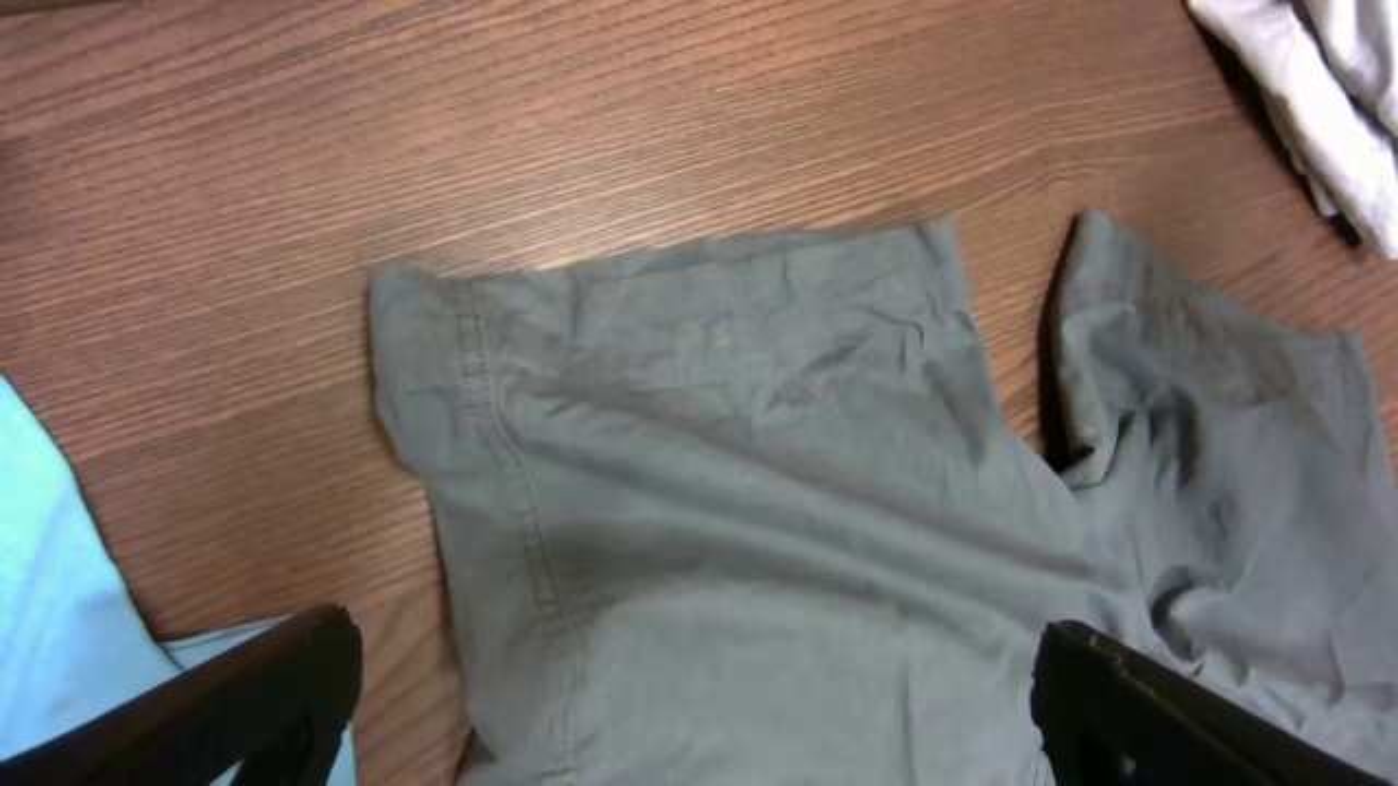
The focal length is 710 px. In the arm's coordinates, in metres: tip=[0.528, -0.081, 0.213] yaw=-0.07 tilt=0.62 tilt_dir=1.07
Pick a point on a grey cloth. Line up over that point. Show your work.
Grey cloth: pixel (769, 544)
Where the gripper would land: (550, 520)
Offset right in the picture: about 0.101 m
Offset up in the picture: about -0.013 m
Picture right, in the arm's axes = (cos(yaw), sin(yaw)) = (cos(-0.07), sin(-0.07)) = (0.998, -0.070)
Picture up, in the arm's axes = (-sin(yaw), cos(yaw)) = (0.070, 0.998)
Move = offset right * picture right + offset up * picture up = 0.101 * (0.998, -0.070) + (-0.013) * (0.070, 0.998) = (0.100, -0.020) m
Target = tip + move = (0.528, -0.081) + (0.100, -0.020) = (0.628, -0.101) m
Length of the move = sqrt(0.100^2 + (-0.020)^2) = 0.102 m
Already lined up (within 0.02 m)? 0.102 >= 0.02, so no
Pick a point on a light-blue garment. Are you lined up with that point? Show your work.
Light-blue garment: pixel (84, 662)
Where the gripper would land: (550, 520)
Offset right in the picture: about -0.160 m
Offset up in the picture: about -0.048 m
Picture right, in the arm's axes = (cos(yaw), sin(yaw)) = (cos(-0.07), sin(-0.07)) = (0.998, -0.070)
Picture up, in the arm's axes = (-sin(yaw), cos(yaw)) = (0.070, 0.998)
Move = offset right * picture right + offset up * picture up = -0.160 * (0.998, -0.070) + (-0.048) * (0.070, 0.998) = (-0.163, -0.037) m
Target = tip + move = (0.528, -0.081) + (-0.163, -0.037) = (0.365, -0.118) m
Length of the move = sqrt((-0.163)^2 + (-0.037)^2) = 0.167 m
Lined up (within 0.02 m)? 0.167 >= 0.02, so no
